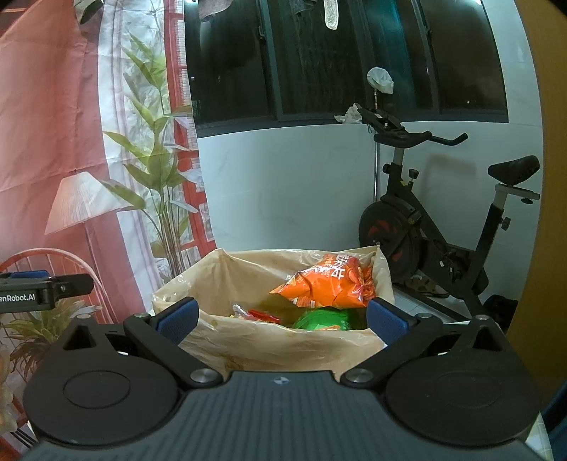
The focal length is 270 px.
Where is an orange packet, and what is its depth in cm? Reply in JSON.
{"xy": [329, 282], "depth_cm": 30.7}
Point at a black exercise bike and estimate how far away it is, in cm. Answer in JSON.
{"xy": [433, 229], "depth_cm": 107.9}
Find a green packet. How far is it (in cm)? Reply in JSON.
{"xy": [326, 319], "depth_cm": 32.2}
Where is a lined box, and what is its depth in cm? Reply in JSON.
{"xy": [248, 340], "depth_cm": 25.9}
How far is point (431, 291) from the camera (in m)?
1.265
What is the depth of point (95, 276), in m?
0.541
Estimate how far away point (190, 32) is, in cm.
109.1
